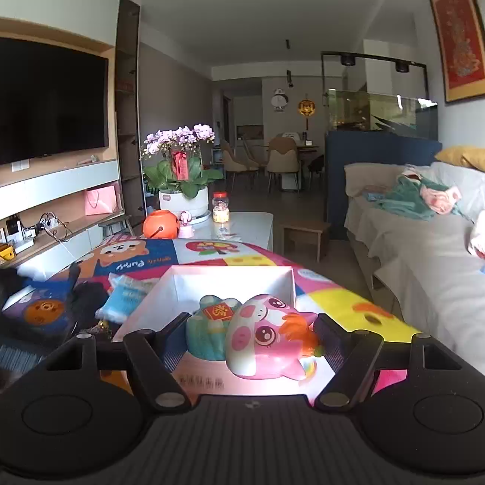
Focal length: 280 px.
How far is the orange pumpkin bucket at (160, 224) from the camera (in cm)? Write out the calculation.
Physical size ≈ 14.5 cm
Edges: (143, 223), (180, 225)
Size in pixels = √((180 - 143)² + (225 - 223)²) = 37 px
Depth = focal length · physical size / size in pixels = 280 · 14.5 / 37 = 109.7 cm
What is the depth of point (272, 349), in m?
0.105
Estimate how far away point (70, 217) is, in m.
2.101
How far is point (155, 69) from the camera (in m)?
2.951
